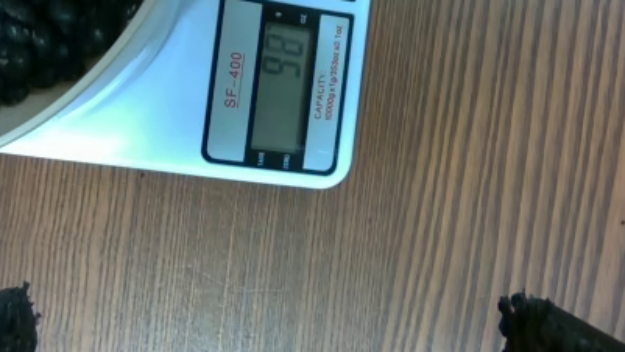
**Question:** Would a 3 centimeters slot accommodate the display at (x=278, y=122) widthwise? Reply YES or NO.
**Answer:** YES

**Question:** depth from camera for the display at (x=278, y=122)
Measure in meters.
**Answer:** 0.205 meters

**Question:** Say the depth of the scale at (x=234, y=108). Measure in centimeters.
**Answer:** 20.2 centimeters

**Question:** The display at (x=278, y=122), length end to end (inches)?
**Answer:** 2.0 inches

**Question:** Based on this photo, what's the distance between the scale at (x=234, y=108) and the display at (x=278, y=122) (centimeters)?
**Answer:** 1.8 centimeters

